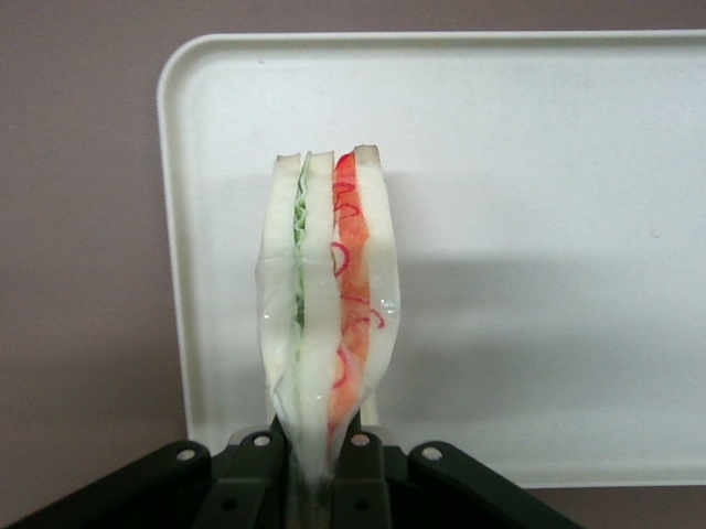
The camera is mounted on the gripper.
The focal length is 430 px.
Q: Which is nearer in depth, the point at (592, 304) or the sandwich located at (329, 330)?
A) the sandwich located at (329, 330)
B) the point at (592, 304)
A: A) the sandwich located at (329, 330)
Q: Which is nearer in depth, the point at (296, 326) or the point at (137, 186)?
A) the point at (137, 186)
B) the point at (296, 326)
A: B) the point at (296, 326)
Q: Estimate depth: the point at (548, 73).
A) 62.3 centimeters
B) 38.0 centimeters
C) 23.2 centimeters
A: C) 23.2 centimeters
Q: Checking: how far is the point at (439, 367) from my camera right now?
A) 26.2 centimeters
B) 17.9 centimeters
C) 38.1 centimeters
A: A) 26.2 centimeters
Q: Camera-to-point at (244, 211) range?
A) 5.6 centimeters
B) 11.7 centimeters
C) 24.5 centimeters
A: C) 24.5 centimeters
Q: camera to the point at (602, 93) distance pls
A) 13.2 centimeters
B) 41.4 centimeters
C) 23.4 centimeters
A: C) 23.4 centimeters
